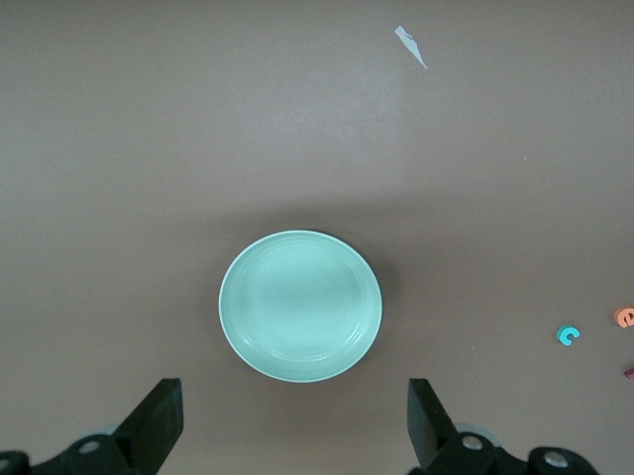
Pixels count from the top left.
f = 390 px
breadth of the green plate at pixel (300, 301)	0.195 m.
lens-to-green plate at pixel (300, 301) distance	0.481 m.
